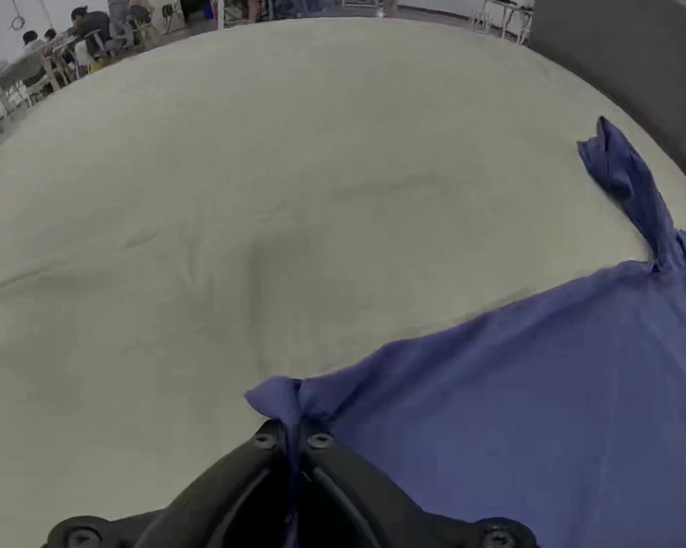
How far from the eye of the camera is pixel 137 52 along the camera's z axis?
2.685 m

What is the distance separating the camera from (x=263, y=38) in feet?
1.704

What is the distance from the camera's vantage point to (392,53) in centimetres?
47.4

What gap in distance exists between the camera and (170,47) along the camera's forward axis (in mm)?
589

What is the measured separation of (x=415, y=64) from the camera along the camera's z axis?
1.518ft

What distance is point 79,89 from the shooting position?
1.602 feet

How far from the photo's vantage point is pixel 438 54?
481mm

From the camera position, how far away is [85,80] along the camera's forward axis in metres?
0.536

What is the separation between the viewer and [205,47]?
0.514 metres
